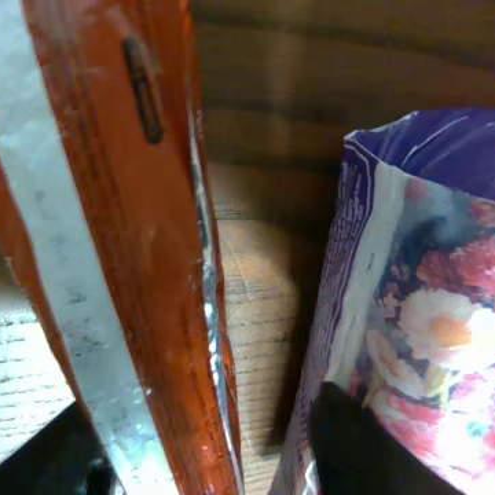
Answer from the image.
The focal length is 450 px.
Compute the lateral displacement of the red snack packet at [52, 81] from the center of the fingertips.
0.7 in to the left
